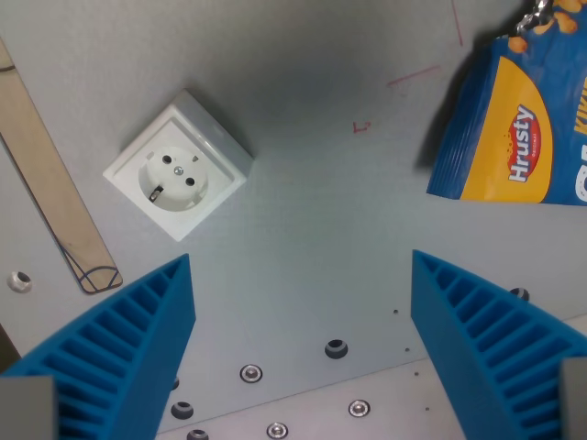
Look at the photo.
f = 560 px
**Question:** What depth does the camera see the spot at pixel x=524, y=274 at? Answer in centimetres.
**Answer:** That's 40.2 centimeters.

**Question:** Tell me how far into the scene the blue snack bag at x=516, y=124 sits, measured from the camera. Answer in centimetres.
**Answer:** 31.6 centimeters, roughly.

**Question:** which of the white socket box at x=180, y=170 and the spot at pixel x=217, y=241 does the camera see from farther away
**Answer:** Probably the spot at pixel x=217, y=241.

